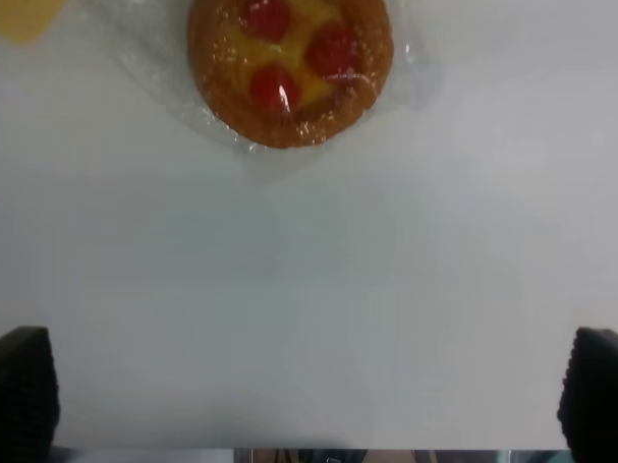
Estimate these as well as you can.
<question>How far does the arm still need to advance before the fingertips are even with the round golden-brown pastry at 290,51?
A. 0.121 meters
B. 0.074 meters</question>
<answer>A</answer>
